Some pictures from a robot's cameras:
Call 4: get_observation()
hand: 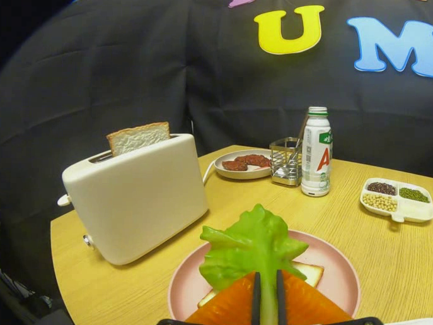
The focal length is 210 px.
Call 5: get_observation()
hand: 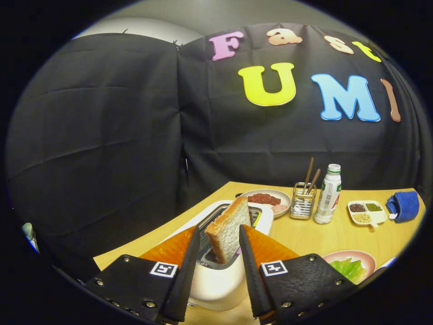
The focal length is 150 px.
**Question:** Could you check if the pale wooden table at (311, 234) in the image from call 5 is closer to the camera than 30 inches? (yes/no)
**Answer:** Yes.

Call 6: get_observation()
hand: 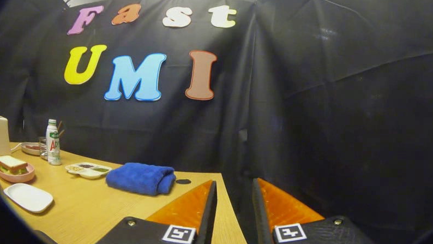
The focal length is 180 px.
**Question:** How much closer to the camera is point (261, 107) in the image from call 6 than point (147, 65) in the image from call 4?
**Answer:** 6.2 inches.

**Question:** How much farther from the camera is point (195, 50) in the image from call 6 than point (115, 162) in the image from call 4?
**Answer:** 29.5 inches.

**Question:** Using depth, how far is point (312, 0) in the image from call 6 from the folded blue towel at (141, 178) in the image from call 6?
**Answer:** 33.6 inches.

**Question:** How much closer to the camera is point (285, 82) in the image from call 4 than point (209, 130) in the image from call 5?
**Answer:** 6.3 inches.

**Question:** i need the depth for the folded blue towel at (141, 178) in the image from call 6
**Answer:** 17.7 inches.

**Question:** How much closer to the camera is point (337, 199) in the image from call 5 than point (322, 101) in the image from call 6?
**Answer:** 4.4 inches.

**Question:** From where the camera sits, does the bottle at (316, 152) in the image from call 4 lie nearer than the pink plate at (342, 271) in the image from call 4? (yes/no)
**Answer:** No.

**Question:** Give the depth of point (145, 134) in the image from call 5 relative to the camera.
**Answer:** 30.5 inches.

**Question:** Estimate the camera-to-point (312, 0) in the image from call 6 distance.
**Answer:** 16.3 inches.

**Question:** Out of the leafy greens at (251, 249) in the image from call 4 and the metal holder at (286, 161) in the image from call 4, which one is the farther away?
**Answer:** The metal holder.

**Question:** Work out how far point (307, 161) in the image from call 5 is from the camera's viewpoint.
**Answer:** 26.1 inches.

